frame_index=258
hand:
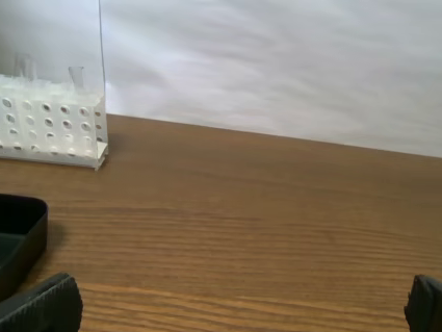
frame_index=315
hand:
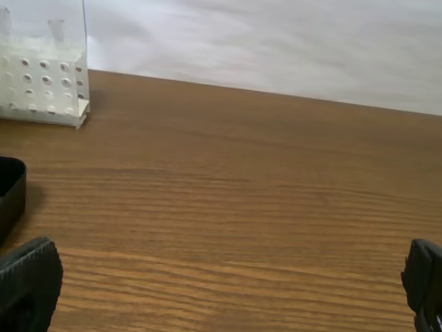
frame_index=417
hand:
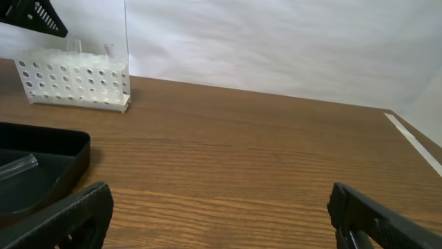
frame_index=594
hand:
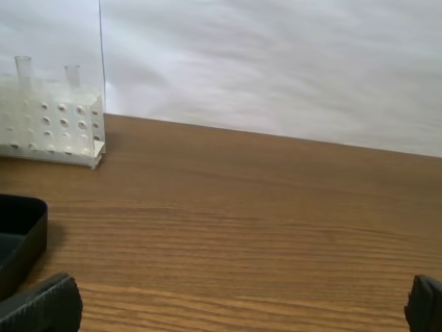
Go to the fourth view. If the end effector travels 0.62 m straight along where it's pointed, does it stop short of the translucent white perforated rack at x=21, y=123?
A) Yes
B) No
B
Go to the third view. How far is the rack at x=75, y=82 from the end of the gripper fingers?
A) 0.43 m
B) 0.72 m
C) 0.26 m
A
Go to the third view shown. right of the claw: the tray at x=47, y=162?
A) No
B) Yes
A
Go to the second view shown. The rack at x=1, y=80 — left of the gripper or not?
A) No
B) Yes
B
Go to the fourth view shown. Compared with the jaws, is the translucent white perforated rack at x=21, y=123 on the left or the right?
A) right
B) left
B
